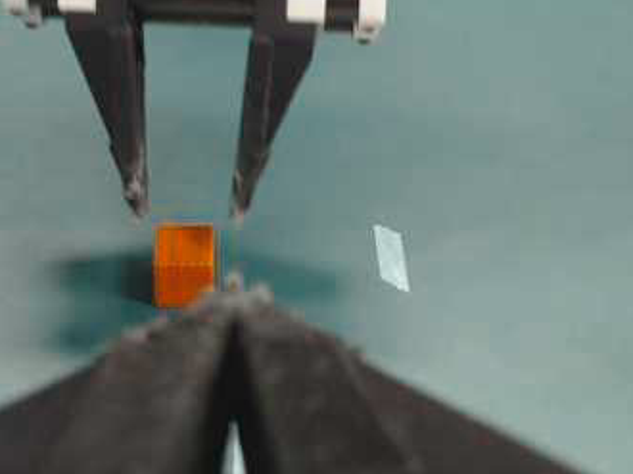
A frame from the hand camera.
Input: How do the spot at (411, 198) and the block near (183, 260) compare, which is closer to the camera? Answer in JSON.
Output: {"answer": "block near (183, 260)"}
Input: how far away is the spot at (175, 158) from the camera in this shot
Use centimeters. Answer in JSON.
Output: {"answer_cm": 60.5}
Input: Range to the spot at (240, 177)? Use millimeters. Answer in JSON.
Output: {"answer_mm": 464}
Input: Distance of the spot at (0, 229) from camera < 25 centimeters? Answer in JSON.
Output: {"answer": false}
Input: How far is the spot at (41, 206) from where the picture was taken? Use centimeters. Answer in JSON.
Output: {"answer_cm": 57.1}
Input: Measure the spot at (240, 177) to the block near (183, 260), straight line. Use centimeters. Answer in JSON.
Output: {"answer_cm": 6.3}
